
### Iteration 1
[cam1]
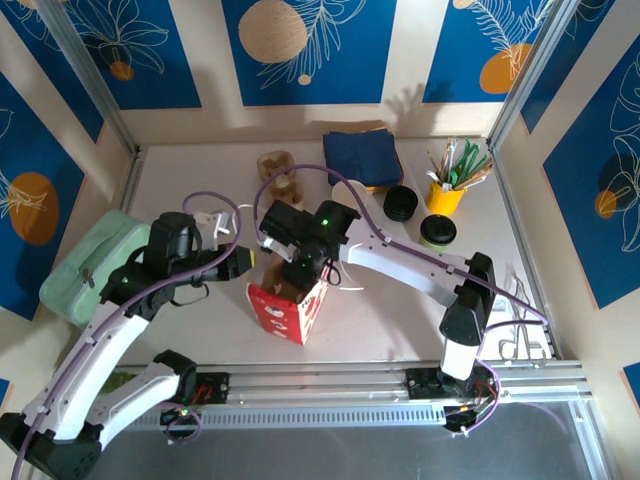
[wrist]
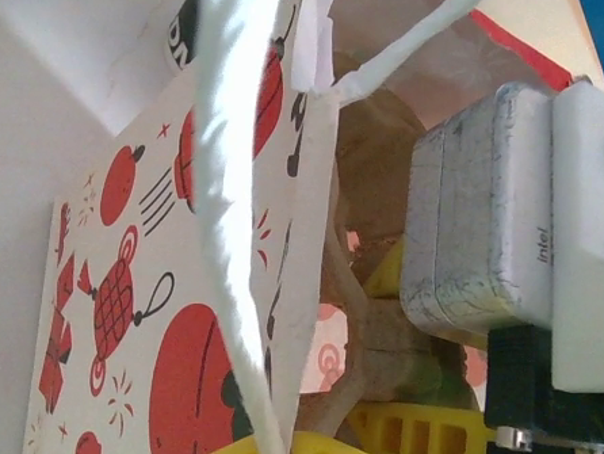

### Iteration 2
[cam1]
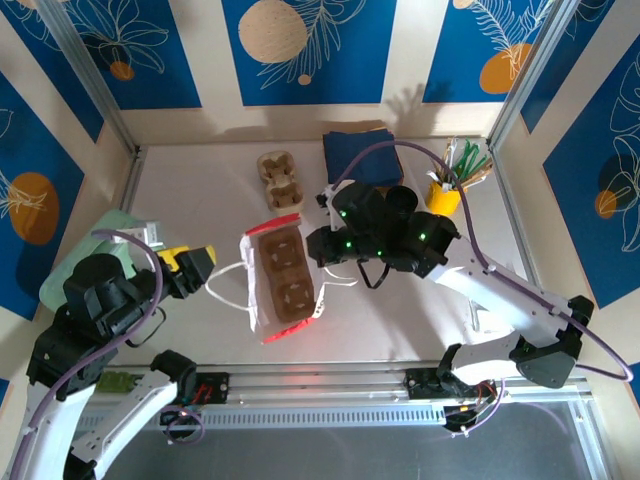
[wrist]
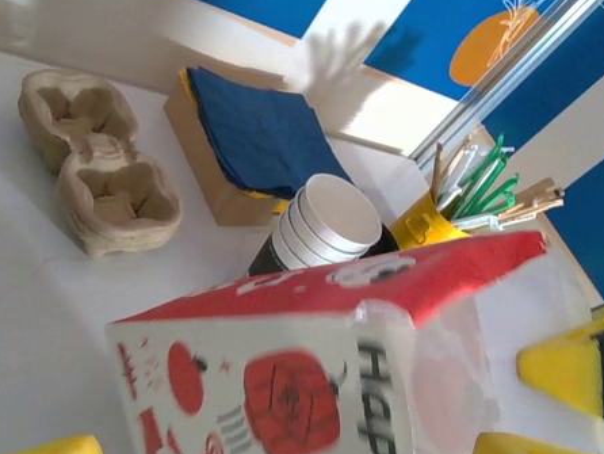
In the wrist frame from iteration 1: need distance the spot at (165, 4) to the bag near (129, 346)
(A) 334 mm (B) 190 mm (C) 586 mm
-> A
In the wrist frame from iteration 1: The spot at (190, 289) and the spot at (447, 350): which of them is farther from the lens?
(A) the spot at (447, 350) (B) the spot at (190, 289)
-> A
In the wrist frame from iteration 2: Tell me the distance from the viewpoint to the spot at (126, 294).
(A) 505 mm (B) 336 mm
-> A
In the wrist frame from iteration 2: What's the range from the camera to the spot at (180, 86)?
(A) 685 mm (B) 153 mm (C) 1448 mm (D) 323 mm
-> A
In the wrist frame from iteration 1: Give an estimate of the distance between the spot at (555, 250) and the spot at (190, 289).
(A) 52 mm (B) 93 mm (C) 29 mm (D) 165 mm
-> B
